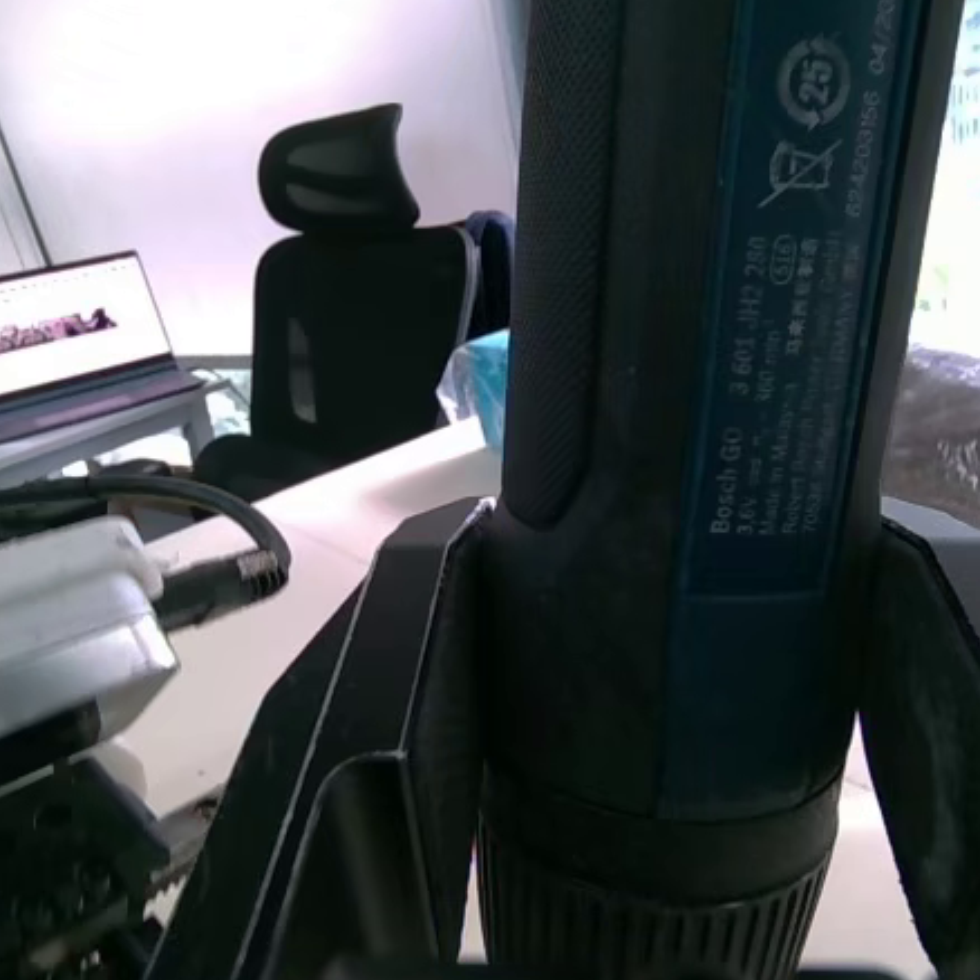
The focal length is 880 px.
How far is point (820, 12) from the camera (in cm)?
6.0
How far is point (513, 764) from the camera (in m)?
0.08
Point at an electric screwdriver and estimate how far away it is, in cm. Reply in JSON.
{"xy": [735, 117], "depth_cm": 6.1}
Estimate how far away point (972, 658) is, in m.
0.06
